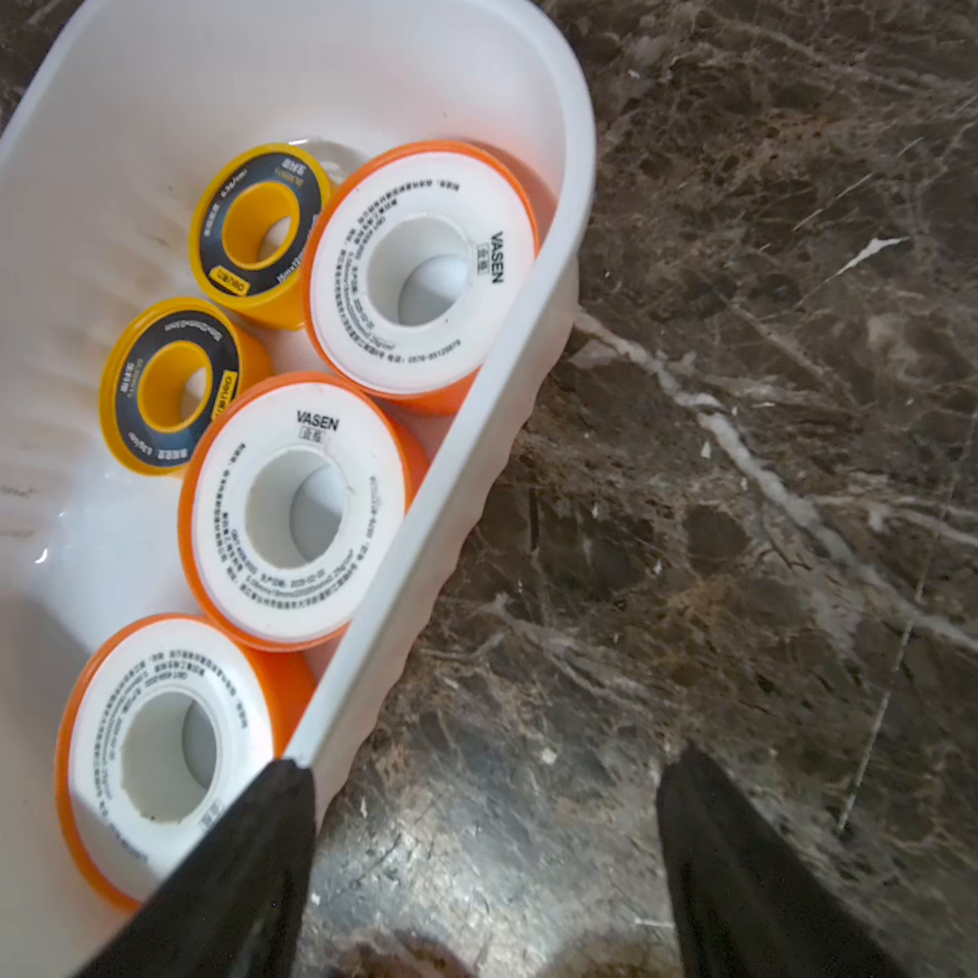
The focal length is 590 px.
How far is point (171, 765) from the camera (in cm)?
17.1
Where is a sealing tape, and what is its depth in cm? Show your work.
Location: (184, 711)
Opposite edges: (64, 836), (240, 647)
Apparent size = √((240 - 64)² + (836 - 647)²) = 258 px
Physical size ≈ 7.1 cm
Distance from the camera = focal length × physical size / apparent size = 590 × 7.1 / 258 = 16.2 cm
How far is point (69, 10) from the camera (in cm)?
27.1
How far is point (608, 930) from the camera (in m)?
0.148
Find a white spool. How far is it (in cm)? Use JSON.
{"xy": [428, 243], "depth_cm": 17.3}
